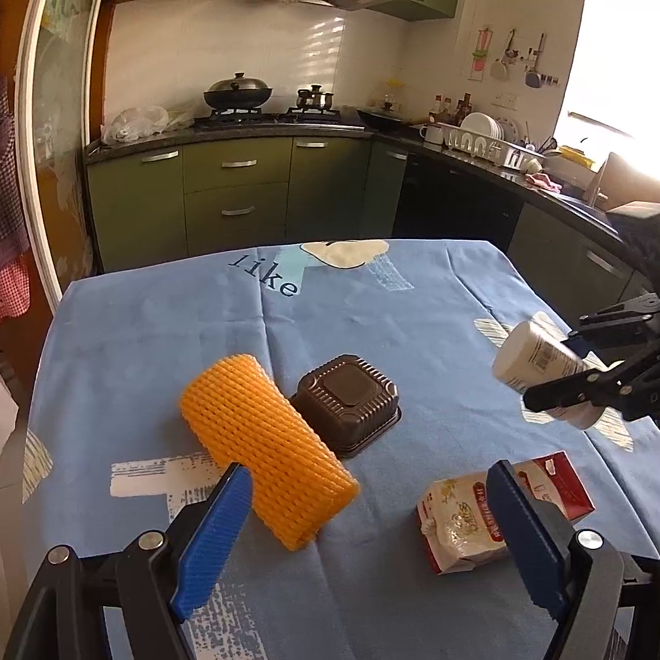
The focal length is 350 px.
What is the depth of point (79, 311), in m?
0.278
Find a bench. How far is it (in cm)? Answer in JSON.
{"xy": [151, 344], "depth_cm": 27.9}
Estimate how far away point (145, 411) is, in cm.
23.5
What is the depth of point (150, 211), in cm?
111.0
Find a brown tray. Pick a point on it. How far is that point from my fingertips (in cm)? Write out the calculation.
Where the fingertips would meet: at (363, 470), depth: about 13.1 cm
Brown tray: at (348, 402), depth: about 23.9 cm
Forward = object depth - fingertip depth = 23.9 - 13.1 = 10.8 cm
Right of the fingertips: about -1.0 cm
Down from the fingertips: about -1.8 cm
Total distance = sqrt(forward^2 + right^2 + down^2) = sqrt(10.8^2 + (-1.0)^2 + (-1.8)^2) = 11.0 cm
